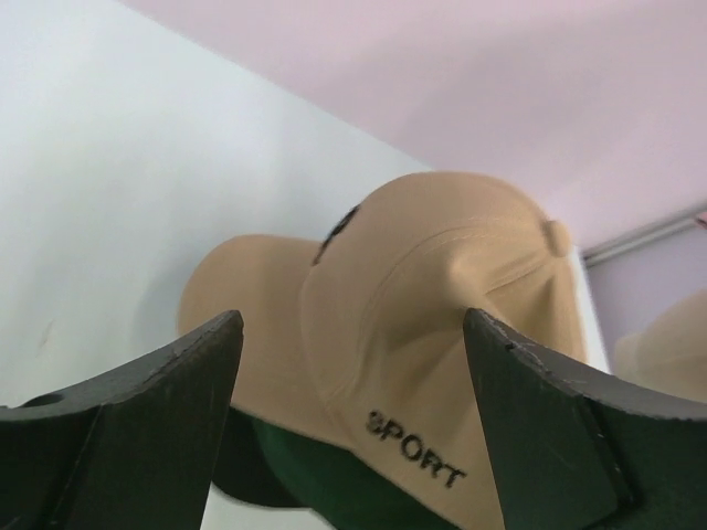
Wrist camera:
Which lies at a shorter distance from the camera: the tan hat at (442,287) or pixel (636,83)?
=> The tan hat at (442,287), it seems.
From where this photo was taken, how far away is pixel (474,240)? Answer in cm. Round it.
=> 16 cm or so.
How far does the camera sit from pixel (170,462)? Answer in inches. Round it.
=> Depth: 4 in.
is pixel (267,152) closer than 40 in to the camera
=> yes
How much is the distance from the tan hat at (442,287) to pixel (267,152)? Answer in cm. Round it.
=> Just about 42 cm.
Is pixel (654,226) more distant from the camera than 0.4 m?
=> yes
